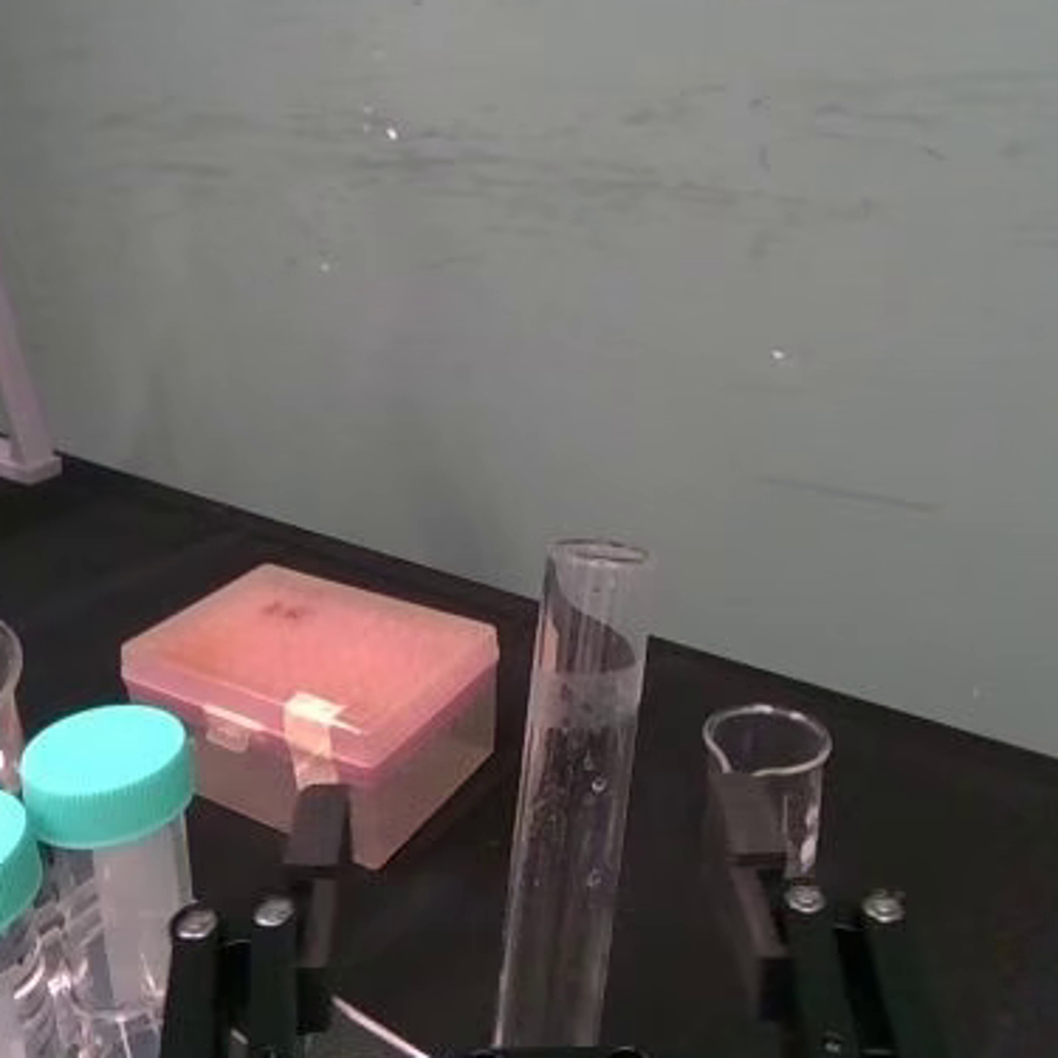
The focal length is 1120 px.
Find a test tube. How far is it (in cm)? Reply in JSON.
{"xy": [596, 582], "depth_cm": 17.4}
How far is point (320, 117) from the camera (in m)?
0.91
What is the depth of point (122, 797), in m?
0.22
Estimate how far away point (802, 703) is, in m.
0.46
